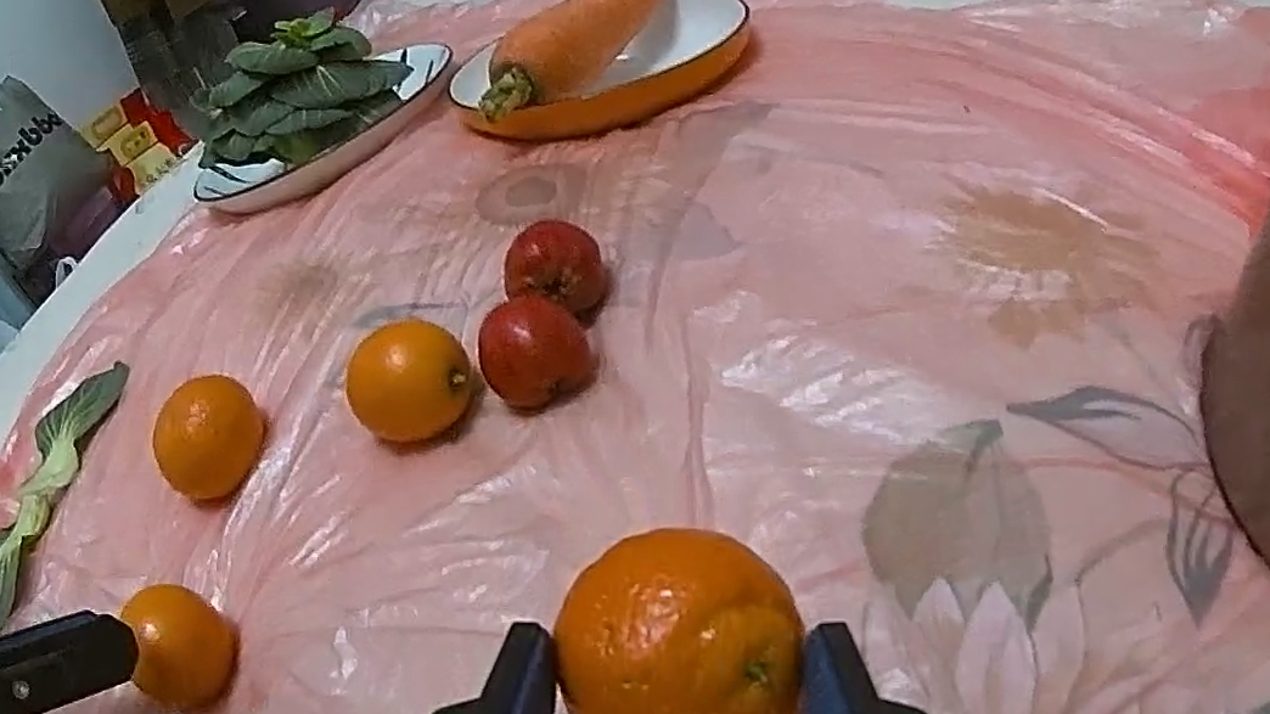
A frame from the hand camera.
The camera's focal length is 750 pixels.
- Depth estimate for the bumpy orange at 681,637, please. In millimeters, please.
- 112 mm
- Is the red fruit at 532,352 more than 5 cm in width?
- no
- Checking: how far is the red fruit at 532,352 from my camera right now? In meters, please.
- 0.214 m
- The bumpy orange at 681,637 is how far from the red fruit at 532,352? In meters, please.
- 0.124 m
